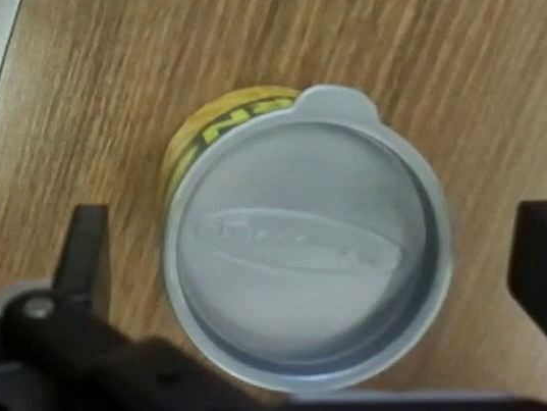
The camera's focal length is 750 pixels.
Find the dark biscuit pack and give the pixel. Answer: This photo doesn't show any dark biscuit pack.
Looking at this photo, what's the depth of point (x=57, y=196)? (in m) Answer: About 0.220 m
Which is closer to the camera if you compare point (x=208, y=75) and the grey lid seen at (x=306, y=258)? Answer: The grey lid seen at (x=306, y=258)
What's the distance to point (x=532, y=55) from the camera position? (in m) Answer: About 0.234 m
